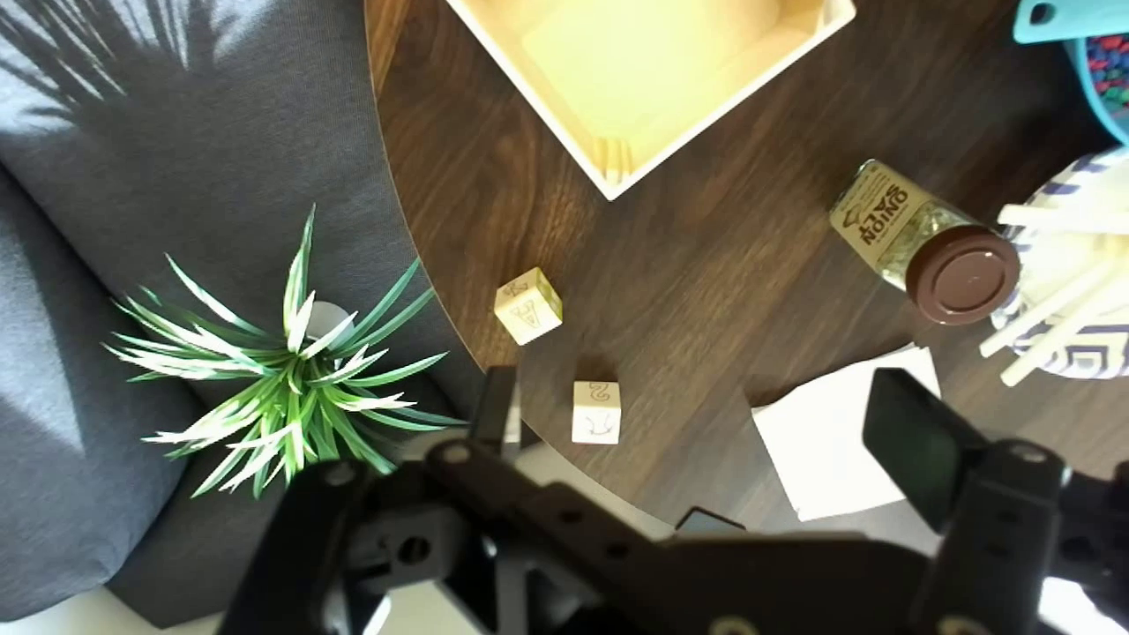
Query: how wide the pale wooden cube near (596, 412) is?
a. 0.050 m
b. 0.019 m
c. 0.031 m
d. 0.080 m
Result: c
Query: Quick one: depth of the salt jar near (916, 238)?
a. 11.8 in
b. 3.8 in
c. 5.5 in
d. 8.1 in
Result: a
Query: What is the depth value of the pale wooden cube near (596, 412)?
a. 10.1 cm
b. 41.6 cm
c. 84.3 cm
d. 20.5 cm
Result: b
